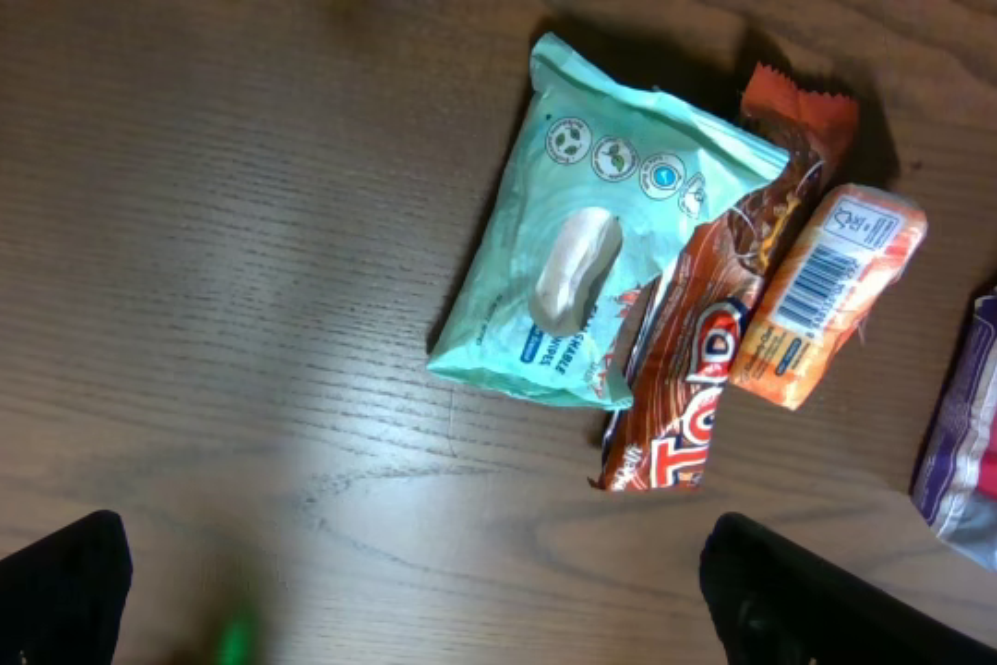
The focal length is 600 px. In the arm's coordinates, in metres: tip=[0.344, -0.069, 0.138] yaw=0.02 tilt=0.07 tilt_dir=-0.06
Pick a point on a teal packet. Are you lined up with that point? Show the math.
Teal packet: pixel (628, 167)
Where the gripper would land: (387, 248)
Error right in the image ≈ 0.072 m
Error up in the image ≈ 0.039 m
Image right, in the arm's axes = (cos(yaw), sin(yaw)) = (cos(0.02), sin(0.02)) = (1.000, 0.020)
Image up, in the arm's axes = (-sin(yaw), cos(yaw)) = (-0.020, 1.000)
Move = error right * image right + error up * image up = 0.072 * (1.000, 0.020) + 0.039 * (-0.020, 1.000) = (0.071, 0.040) m
New position = tip + move = (0.344, -0.069) + (0.071, 0.040) = (0.415, -0.029) m
Distance to move = sqrt(0.071^2 + 0.040^2) = 0.081 m
Lined up (within 0.02 m)? 0.081 >= 0.02, so no
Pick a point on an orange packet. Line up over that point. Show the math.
Orange packet: pixel (863, 233)
Where the gripper would land: (387, 248)
Error right in the image ≈ 0.158 m
Error up in the image ≈ 0.017 m
Image right, in the arm's axes = (cos(yaw), sin(yaw)) = (cos(0.02), sin(0.02)) = (1.000, 0.020)
Image up, in the arm's axes = (-sin(yaw), cos(yaw)) = (-0.020, 1.000)
Move = error right * image right + error up * image up = 0.158 * (1.000, 0.020) + 0.017 * (-0.020, 1.000) = (0.158, 0.020) m
New position = tip + move = (0.344, -0.069) + (0.158, 0.020) = (0.502, -0.049) m
Distance to move = sqrt(0.158^2 + 0.020^2) = 0.159 m
Lined up already (within 0.02 m)? 0.159 >= 0.02, so no
